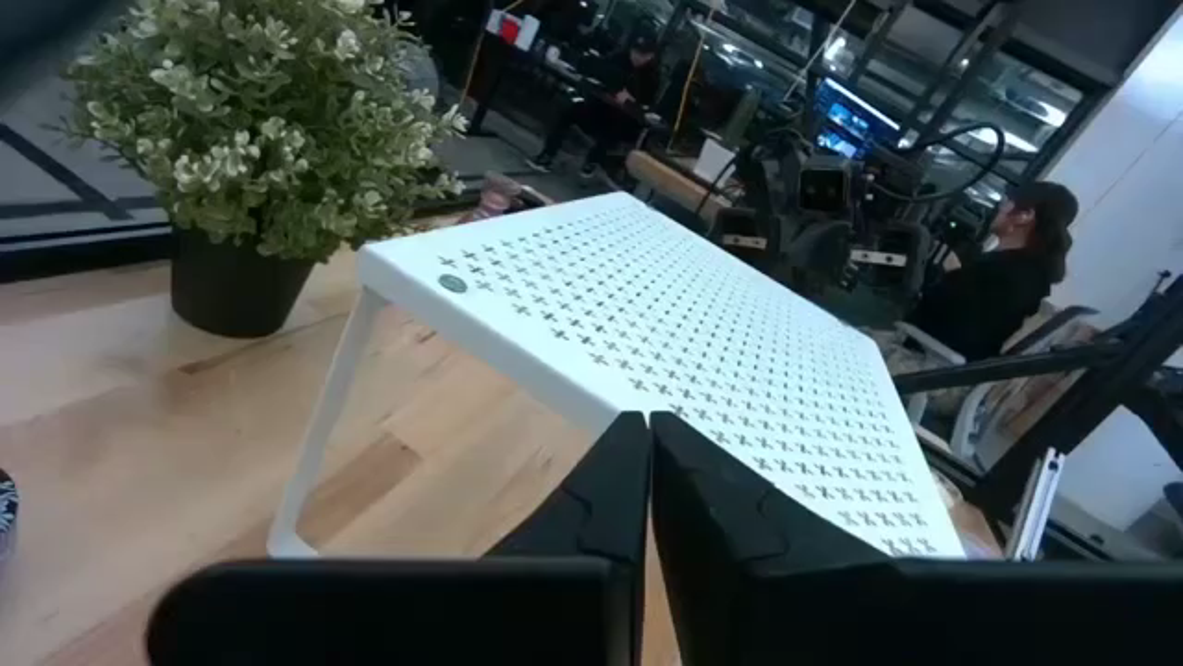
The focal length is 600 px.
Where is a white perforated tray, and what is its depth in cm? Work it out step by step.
Location: (581, 293)
Edges: (461, 227), (941, 505)
Span in the image = √((941 − 461)² + (505 − 227)²) = 555 px
Real span ≈ 20.5 cm
Depth = focal length × real span / span in the image = 600 × 20.5 / 555 = 22.2 cm
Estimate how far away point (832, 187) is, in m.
0.52
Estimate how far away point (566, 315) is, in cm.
21.4
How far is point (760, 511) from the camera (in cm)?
6.8
